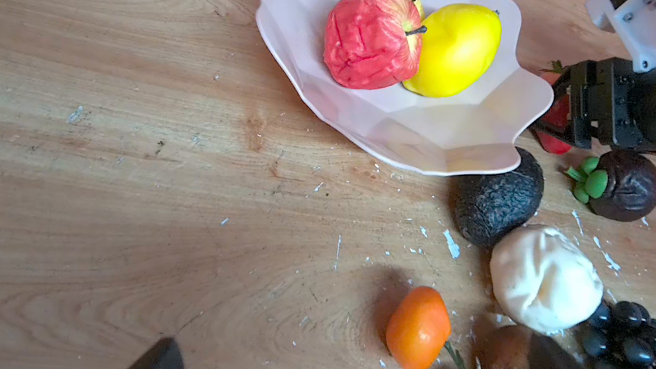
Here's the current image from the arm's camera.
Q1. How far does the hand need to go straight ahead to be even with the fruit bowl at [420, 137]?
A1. The fruit bowl at [420, 137] is 212 mm ahead.

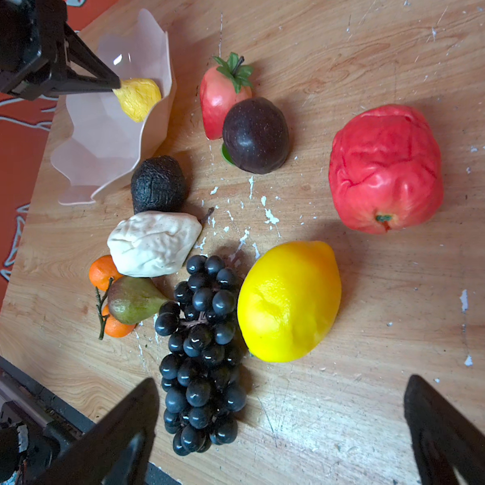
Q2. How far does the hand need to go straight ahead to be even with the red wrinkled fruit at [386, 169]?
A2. The red wrinkled fruit at [386, 169] is 82 mm ahead.

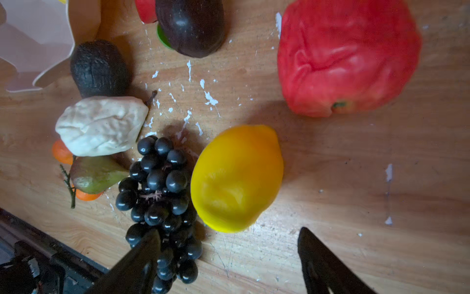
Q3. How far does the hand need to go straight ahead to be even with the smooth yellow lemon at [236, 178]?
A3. The smooth yellow lemon at [236, 178] is 24 mm ahead.

